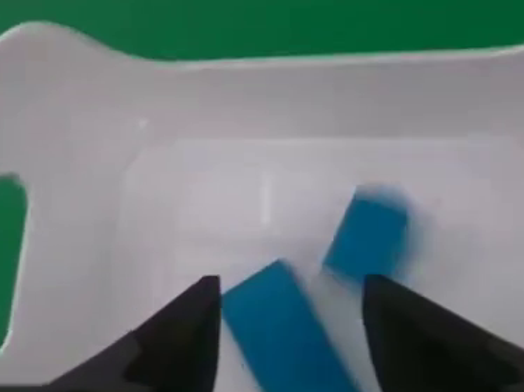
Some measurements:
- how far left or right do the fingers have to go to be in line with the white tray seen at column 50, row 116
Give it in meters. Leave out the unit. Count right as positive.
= -0.075
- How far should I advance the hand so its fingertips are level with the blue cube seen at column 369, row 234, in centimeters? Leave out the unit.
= 4.1
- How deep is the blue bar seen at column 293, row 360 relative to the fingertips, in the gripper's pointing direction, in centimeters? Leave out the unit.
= 3.0
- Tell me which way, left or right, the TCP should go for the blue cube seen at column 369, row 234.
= right
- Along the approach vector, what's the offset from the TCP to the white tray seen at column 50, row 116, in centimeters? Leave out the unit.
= 5.4
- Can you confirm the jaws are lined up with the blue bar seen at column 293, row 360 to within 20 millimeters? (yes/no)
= no
